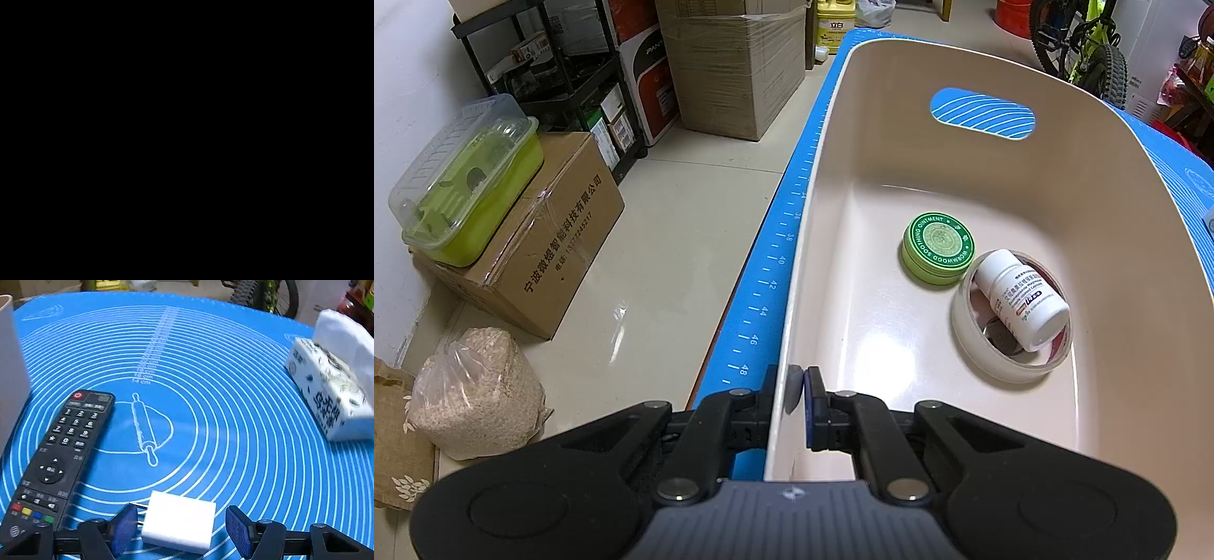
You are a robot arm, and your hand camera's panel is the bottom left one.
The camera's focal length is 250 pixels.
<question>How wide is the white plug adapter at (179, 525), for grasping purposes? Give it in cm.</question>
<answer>4.6 centimetres</answer>
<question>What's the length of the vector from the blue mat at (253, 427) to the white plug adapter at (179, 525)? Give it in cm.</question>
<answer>13.5 centimetres</answer>
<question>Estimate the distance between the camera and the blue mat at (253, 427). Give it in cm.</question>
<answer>24.2 centimetres</answer>
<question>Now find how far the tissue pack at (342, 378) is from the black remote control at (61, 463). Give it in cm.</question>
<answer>29.1 centimetres</answer>
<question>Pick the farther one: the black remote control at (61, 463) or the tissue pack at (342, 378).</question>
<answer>the tissue pack</answer>
